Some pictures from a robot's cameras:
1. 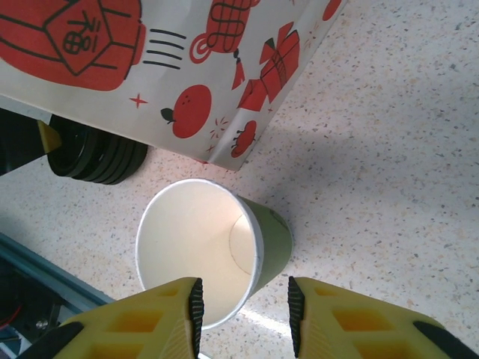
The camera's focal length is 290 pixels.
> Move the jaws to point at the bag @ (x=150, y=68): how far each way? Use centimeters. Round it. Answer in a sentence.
Jog 5 centimeters left and 6 centimeters up.
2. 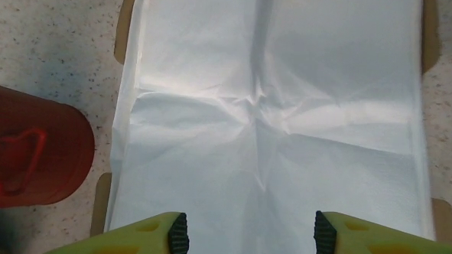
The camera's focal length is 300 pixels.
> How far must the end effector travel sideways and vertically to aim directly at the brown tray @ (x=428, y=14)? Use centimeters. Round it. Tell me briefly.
11 centimeters right and 5 centimeters up in the tool frame.
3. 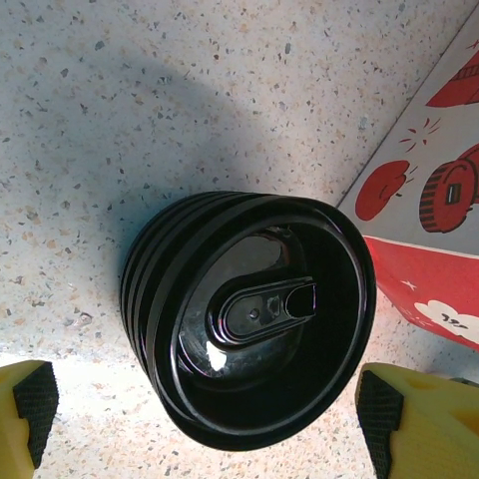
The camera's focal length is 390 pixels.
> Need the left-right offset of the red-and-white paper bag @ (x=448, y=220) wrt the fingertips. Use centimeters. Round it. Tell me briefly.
Approximately 10 centimeters right.
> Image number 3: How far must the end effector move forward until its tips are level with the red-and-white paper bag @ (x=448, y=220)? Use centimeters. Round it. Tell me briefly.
Around 8 centimeters to go.
